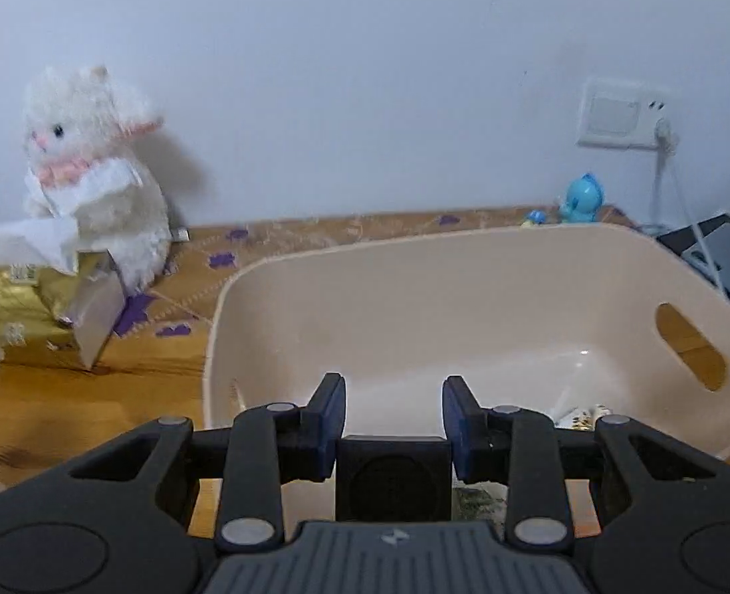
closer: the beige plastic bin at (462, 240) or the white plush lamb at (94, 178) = The beige plastic bin.
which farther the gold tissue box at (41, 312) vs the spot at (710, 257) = The spot at (710, 257).
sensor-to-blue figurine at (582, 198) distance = 53.5 centimeters.
